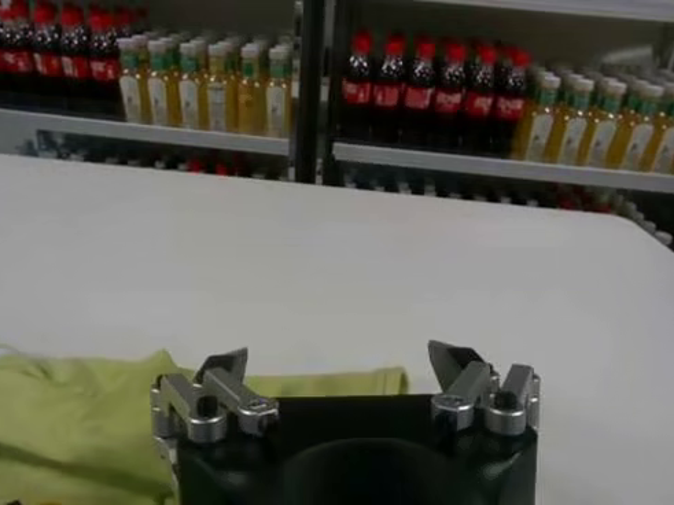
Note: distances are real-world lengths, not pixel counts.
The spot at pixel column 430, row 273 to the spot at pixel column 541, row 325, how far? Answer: around 111 millimetres
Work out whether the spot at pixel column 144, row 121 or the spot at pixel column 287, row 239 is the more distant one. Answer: the spot at pixel column 144, row 121
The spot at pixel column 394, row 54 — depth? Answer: around 1031 millimetres
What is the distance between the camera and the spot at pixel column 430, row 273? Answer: around 450 millimetres
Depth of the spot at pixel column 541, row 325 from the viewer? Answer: around 388 millimetres
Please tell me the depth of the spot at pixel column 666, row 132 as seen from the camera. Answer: around 1030 millimetres
